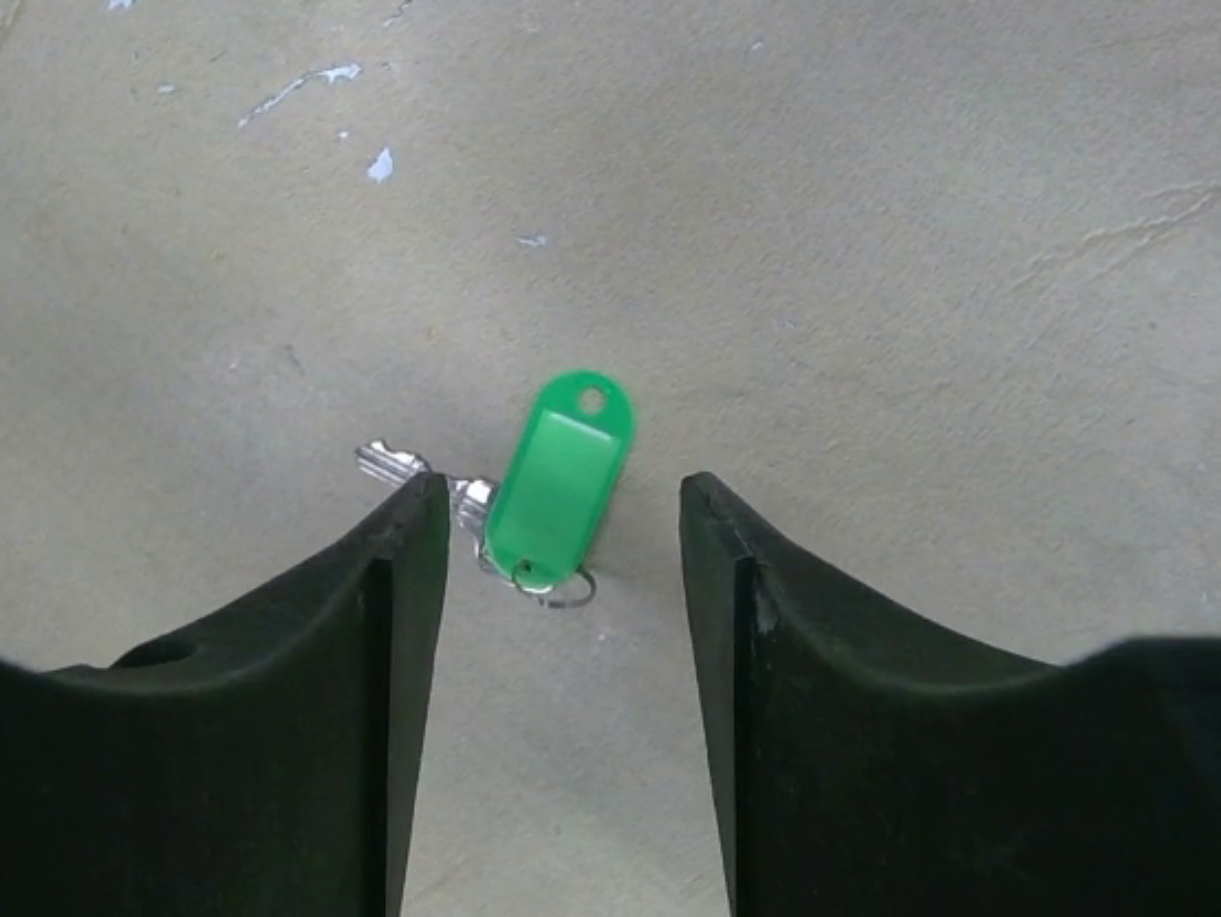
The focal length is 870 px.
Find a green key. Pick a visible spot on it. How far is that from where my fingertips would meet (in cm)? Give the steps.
Where the fingertips would meet: at (563, 491), depth ≈ 15.0 cm
Green key: at (547, 510), depth ≈ 18.7 cm
Ahead = object depth − fingertip depth = 18.7 − 15.0 = 3.7 cm
Right of the fingertips ≈ -0.4 cm
Down from the fingertips ≈ 0.8 cm
Straight-line distance = √(ahead² + right² + down²) = √(3.7² + (-0.4)² + 0.8²) = 3.8 cm
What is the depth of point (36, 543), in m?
0.212
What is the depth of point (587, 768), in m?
0.196
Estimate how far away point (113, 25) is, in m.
0.193
